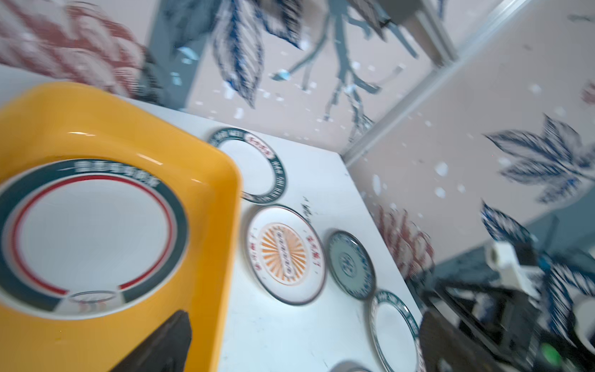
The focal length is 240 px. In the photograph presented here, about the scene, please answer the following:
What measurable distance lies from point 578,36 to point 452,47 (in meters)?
0.230

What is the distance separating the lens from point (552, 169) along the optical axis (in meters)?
0.500

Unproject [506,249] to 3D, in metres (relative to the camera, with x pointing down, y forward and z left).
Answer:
(0.081, 0.317, -0.284)

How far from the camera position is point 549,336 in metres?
0.264

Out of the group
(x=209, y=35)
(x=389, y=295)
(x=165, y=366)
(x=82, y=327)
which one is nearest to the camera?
(x=165, y=366)

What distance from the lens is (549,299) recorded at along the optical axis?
49.7 cm

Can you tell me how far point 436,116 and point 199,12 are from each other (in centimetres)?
63.5

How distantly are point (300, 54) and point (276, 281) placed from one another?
42.6 centimetres

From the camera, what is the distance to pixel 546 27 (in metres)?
0.519

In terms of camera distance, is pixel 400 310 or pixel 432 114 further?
pixel 432 114

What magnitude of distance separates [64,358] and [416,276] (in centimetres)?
74.6

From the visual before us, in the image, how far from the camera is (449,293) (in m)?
0.282

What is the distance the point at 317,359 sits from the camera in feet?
1.233

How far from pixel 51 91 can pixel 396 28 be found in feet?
2.017

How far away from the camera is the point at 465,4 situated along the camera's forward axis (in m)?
0.546

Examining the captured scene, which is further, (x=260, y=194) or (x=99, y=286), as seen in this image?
(x=260, y=194)

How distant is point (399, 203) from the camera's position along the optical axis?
74.8cm

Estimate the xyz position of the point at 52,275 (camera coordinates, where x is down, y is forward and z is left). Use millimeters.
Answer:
(78, 232, 229)

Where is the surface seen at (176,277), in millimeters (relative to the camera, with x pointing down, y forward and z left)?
(108, 309, 152)

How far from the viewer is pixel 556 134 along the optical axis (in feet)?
1.632

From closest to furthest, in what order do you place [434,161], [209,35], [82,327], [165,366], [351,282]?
[165,366] < [82,327] < [209,35] < [351,282] < [434,161]

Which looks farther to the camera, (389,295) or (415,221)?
(415,221)

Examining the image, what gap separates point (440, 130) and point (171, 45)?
2.216 ft
